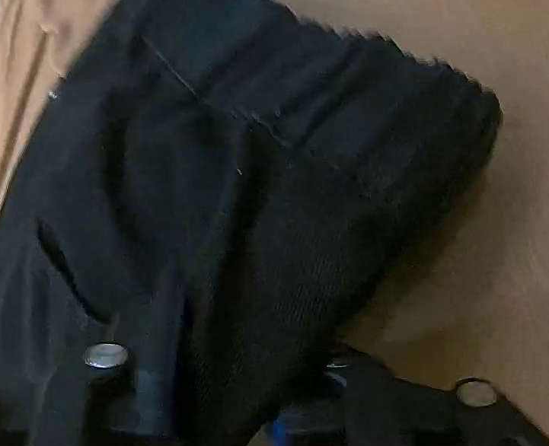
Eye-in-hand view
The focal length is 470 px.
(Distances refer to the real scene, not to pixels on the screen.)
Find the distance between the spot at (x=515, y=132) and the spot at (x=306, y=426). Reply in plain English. distance from the spot at (x=515, y=132) to the spot at (x=306, y=426) is roughly 3.8 in
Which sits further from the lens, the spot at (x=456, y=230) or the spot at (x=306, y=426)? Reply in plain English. Comparing the spot at (x=306, y=426) with the spot at (x=456, y=230), the object at greater depth is the spot at (x=456, y=230).
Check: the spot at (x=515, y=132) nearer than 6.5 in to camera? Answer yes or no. yes
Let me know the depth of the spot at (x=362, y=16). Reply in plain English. The range from the camera to the spot at (x=362, y=16) is 6.6 in.
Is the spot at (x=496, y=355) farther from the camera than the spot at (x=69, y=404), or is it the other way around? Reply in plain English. Of the spot at (x=496, y=355) and the spot at (x=69, y=404), the one sitting further away is the spot at (x=496, y=355).
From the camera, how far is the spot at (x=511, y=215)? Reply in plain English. Relative to the camera, the spot at (x=511, y=215) sits at a depth of 4.8 in.
